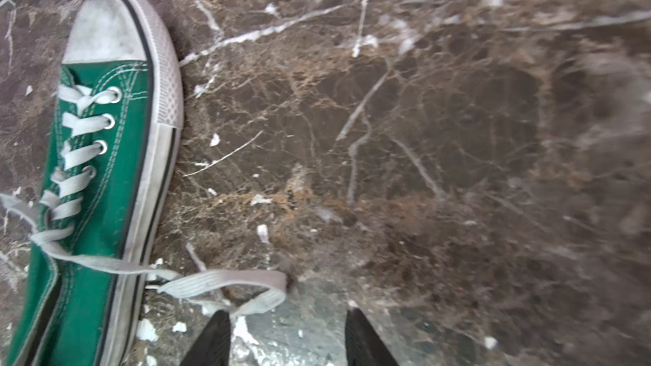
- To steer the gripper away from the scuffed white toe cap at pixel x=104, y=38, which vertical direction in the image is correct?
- down
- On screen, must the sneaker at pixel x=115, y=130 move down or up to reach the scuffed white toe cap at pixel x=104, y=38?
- up
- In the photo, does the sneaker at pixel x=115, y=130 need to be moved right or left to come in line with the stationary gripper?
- right
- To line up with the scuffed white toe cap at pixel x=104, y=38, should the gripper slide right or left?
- left
